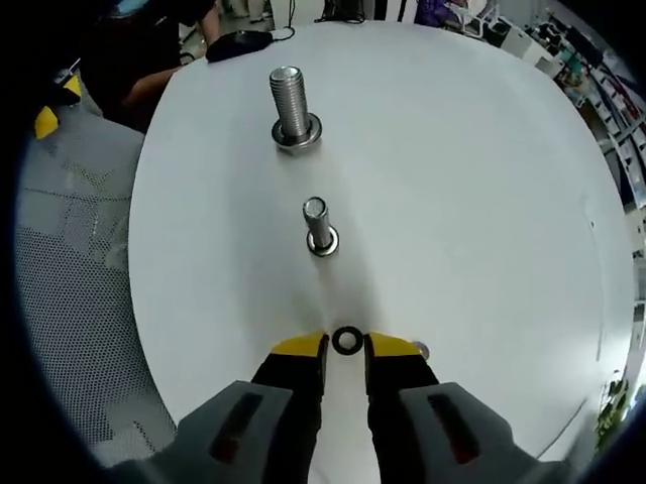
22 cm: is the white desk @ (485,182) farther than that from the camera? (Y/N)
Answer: N
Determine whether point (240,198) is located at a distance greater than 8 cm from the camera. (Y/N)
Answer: Y
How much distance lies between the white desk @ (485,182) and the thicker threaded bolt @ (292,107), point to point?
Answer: 16.8 cm
